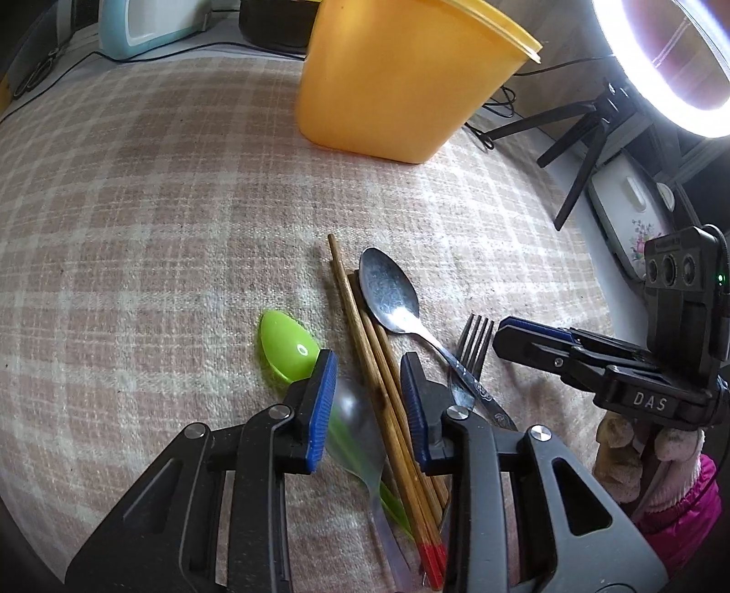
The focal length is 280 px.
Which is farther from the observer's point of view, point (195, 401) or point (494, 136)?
point (494, 136)

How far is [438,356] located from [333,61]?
18.3cm

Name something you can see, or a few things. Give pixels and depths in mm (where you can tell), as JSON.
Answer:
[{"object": "ring light", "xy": [661, 58]}, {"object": "black tripod", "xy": [589, 166], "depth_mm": 228}, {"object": "clear plastic spoon", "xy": [360, 424]}, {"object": "pale blue appliance", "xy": [147, 22]}, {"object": "yellow tub", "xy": [400, 82], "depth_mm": 131}, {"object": "green plastic spoon", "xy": [288, 345], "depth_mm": 124}]

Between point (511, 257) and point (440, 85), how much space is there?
6.05 inches

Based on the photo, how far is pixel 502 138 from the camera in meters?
0.327

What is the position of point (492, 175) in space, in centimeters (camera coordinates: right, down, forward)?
(13.6, -12.2, 26.5)

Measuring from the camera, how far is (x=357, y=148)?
0.187 meters

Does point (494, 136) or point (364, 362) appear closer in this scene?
point (364, 362)

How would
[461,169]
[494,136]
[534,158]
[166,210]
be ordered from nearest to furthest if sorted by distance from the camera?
1. [166,210]
2. [461,169]
3. [494,136]
4. [534,158]

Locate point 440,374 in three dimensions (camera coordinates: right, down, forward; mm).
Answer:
(43, 50, 155)

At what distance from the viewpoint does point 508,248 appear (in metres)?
0.225

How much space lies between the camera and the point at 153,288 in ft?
0.364

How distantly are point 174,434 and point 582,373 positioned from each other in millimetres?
207

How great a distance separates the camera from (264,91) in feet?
0.618

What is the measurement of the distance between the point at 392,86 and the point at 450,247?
117mm

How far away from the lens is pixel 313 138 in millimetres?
178

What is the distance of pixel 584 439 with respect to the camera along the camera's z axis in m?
0.188

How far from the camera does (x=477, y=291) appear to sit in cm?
19.0
